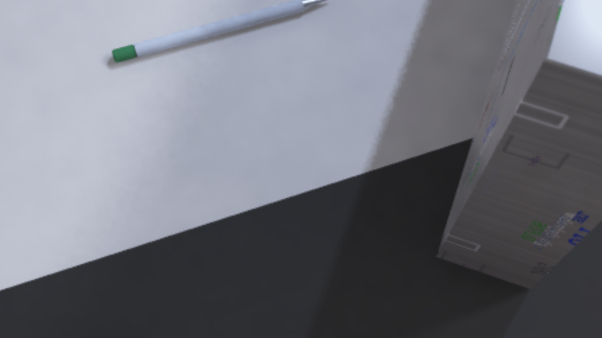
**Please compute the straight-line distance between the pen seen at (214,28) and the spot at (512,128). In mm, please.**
245 millimetres

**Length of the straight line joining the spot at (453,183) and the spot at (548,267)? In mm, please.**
81 millimetres

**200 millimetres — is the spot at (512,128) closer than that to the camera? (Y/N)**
N

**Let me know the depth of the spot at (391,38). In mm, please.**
507 millimetres

